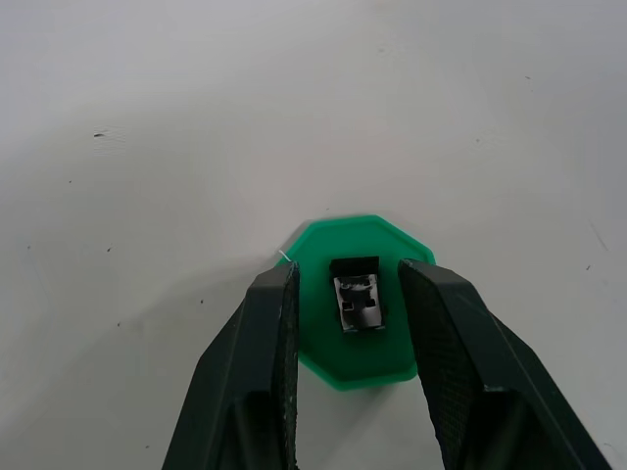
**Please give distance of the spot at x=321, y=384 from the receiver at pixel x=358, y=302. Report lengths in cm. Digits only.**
2.2

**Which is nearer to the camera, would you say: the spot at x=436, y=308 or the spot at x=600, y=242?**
spot at x=436, y=308

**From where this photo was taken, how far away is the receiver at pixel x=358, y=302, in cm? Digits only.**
10.0

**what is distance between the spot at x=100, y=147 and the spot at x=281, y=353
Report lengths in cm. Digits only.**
10.7

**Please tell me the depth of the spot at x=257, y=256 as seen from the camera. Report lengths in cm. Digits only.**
11.0

